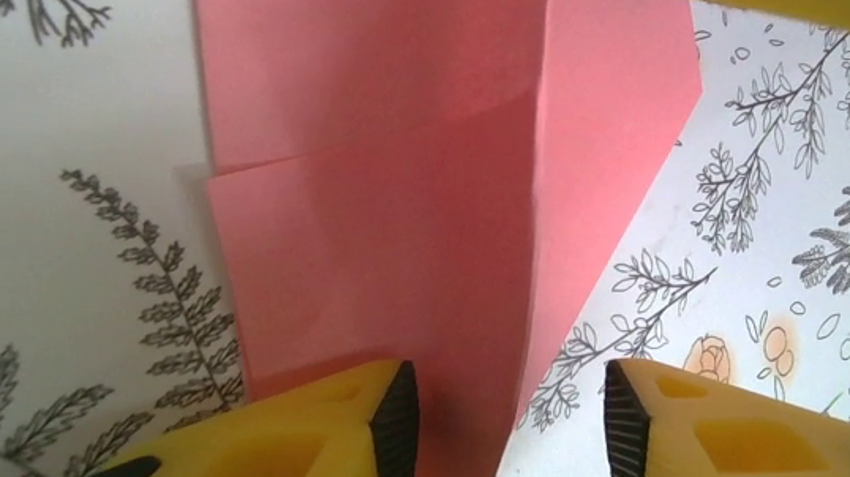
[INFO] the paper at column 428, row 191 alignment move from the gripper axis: 0.013 m to the left, 0.025 m up
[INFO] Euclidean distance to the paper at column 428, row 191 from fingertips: 0.032 m
